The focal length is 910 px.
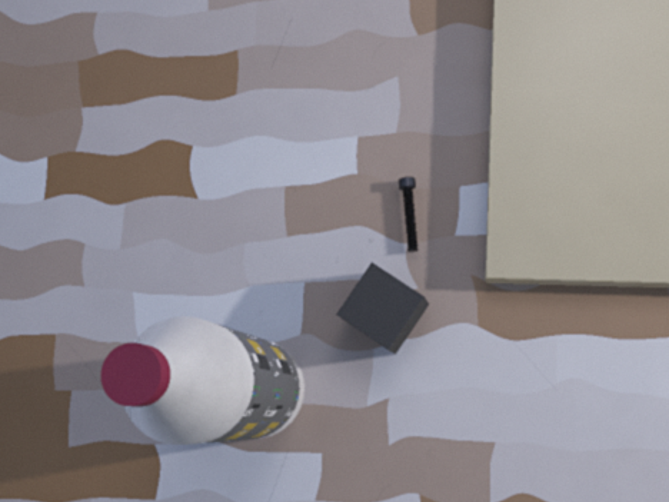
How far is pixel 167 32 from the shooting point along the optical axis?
0.710m

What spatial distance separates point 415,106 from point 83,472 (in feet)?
1.172

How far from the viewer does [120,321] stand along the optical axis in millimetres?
675

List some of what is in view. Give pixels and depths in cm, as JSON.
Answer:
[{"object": "cube", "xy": [383, 308], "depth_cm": 59.8}, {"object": "bolt", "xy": [409, 212], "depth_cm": 64.1}, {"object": "box", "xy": [661, 107], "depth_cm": 61.0}, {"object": "bottle", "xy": [203, 382], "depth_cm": 46.7}]

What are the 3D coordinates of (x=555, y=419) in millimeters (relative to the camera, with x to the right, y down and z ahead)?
(149, 114, 607)

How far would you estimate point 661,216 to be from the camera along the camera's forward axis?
0.597m

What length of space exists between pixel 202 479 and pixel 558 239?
0.299 m

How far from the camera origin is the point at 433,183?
651mm

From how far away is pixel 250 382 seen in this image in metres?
0.506

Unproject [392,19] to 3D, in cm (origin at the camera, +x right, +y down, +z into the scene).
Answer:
(4.3, -17.2, 67.9)

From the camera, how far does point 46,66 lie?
724 mm

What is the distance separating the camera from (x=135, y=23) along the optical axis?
71.7 cm

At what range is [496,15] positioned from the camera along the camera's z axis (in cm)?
64.3
